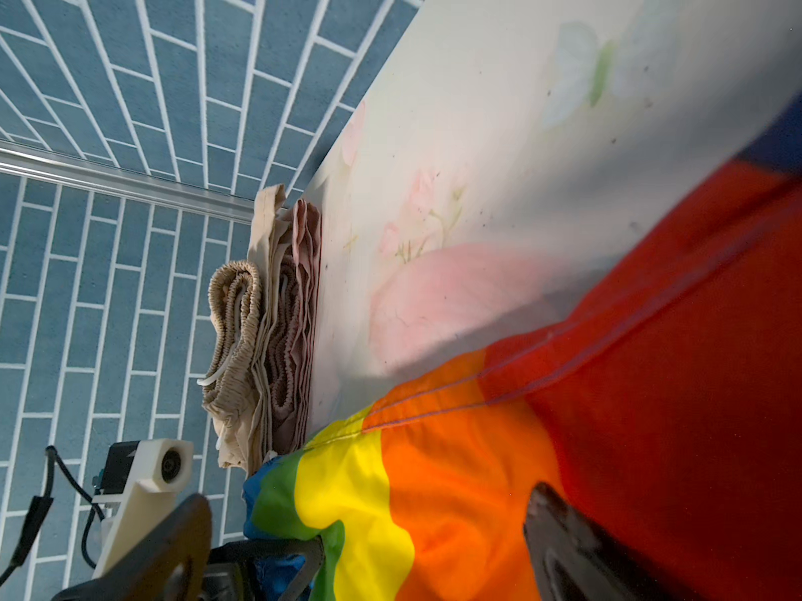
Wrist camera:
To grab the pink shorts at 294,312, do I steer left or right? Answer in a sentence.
Relative to my fingers, the pink shorts at 294,312 is on my left.
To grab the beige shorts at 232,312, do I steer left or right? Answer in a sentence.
Relative to my fingers, the beige shorts at 232,312 is on my left.
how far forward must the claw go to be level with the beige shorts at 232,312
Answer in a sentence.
To be level with the beige shorts at 232,312, the gripper must still advance 24.9 centimeters.
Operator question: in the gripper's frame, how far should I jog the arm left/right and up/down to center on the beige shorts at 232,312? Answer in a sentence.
The in-plane displacement from the gripper axis to the beige shorts at 232,312 amounts to 12.9 centimeters left and 6.8 centimeters down.
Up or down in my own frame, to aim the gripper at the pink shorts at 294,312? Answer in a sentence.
In the gripper's frame, pointing straight at the pink shorts at 294,312 requires the gripper to move down.
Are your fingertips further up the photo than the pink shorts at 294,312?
No.
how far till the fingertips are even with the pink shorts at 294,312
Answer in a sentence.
For the fingertips to be even with the pink shorts at 294,312, the arm must advance 25.7 centimeters.
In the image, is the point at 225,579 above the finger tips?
No.
